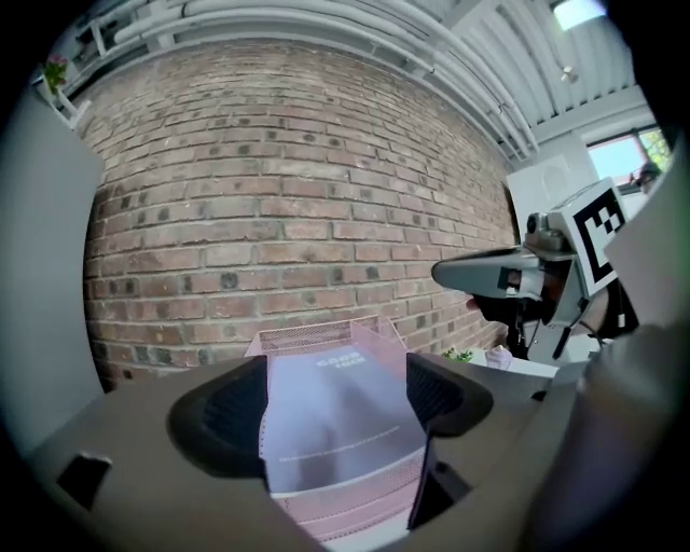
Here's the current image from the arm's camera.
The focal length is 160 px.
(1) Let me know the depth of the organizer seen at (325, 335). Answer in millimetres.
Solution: approximately 393 mm
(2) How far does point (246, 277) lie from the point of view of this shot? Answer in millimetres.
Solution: approximately 337 mm
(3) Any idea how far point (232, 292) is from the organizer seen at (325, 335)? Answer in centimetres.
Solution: approximately 24.3 cm
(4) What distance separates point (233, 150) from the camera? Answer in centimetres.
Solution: approximately 32.1 cm
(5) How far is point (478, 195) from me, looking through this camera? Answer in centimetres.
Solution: approximately 73.5 cm
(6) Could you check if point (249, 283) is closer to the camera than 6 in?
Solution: no
